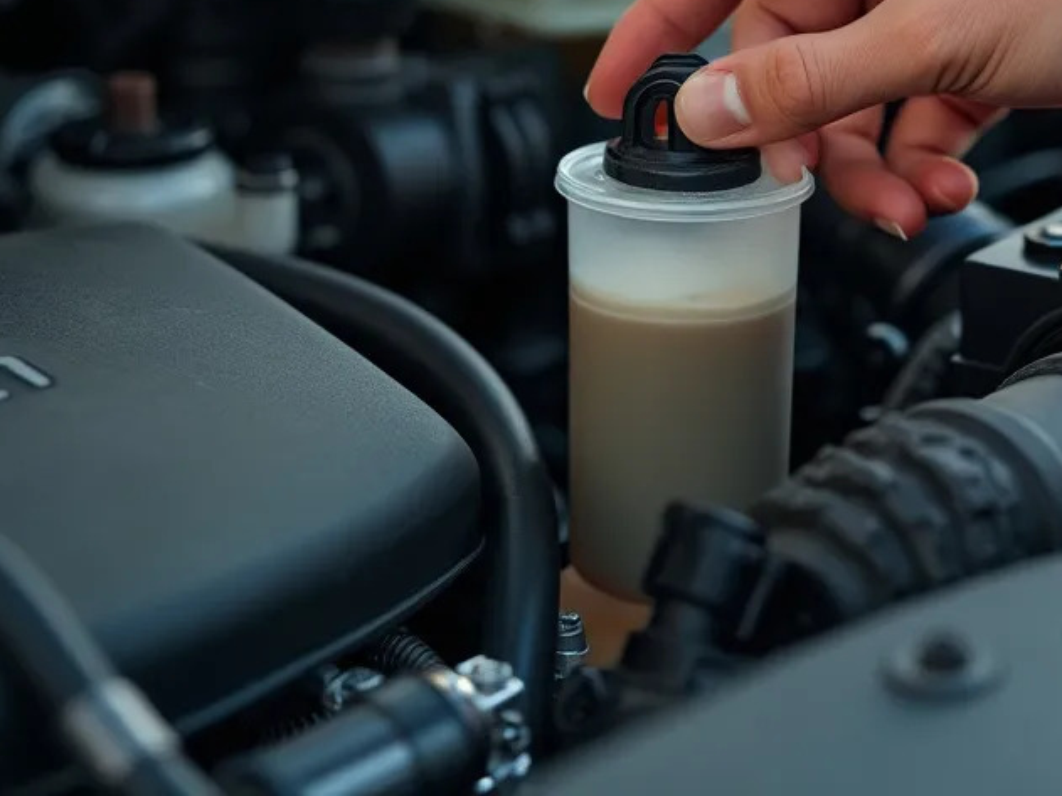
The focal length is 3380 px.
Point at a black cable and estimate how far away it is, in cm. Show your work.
Location: (478, 424)
Edge pixels: (315, 265), (544, 731)
Apparent size = sqrt((544 - 315)^2 + (731 - 265)^2) = 519 px
True size: about 12.5 cm
Distance from the camera = focal length * true size / apparent size = 3380 * 12.5 / 519 = 81.4 cm
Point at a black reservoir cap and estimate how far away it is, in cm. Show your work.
Location: (667, 140)
Edge pixels: (630, 88), (716, 191)
Apparent size = sqrt((716 - 630)^2 + (191 - 88)^2) = 134 px
True size: about 3.3 cm
Distance from the camera = focal length * true size / apparent size = 3380 * 3.3 / 134 = 83.2 cm
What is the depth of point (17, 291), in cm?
81.8
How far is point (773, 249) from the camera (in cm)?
84.7
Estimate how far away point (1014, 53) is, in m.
0.861
